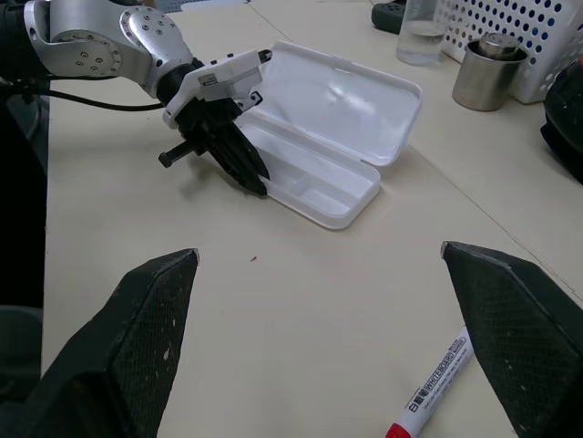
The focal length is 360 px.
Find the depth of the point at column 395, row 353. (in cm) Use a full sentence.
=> The camera's distance to the point at column 395, row 353 comes out to 25.2 cm.
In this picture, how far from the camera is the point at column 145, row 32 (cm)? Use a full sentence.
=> Seen from the camera, the point at column 145, row 32 lies at a depth of 31.5 cm.
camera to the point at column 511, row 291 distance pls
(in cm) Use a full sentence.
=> The distance from the camera to the point at column 511, row 291 is 7.1 cm.
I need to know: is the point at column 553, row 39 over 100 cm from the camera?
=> no
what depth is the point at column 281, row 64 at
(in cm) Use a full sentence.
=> The distance from the camera to the point at column 281, row 64 is 42.4 cm.
